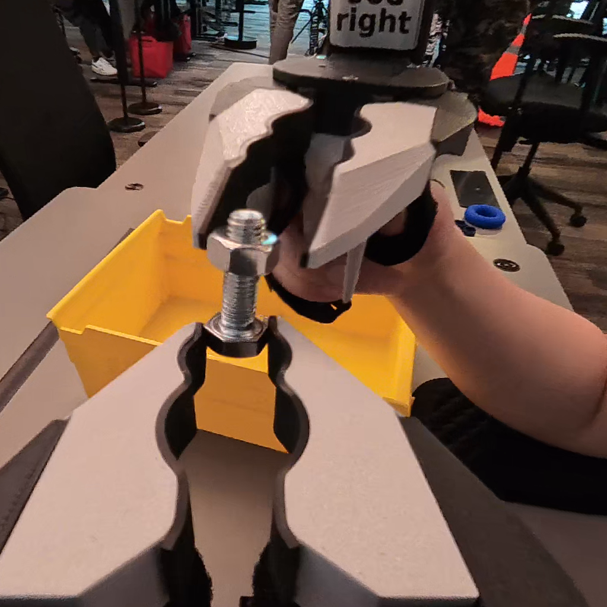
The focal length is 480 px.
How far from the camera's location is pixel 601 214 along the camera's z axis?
2799mm

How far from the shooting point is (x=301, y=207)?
0.213 metres

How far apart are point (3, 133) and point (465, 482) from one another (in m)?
0.981

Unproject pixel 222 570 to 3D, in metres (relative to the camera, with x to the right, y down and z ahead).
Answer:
(-0.059, 0.188, 0.308)

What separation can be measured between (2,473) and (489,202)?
102.3cm

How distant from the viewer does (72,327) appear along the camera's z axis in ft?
1.254

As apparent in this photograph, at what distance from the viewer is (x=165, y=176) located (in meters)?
0.953

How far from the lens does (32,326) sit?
0.493m

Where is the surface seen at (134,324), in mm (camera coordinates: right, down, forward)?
(-186, 25, 494)

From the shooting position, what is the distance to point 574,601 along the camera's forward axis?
2.50 inches

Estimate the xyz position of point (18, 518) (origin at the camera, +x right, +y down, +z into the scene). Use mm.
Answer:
(-45, 33, 65)

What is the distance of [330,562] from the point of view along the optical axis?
64mm

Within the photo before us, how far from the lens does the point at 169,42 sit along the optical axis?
169.67 inches

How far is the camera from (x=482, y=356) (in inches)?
14.26
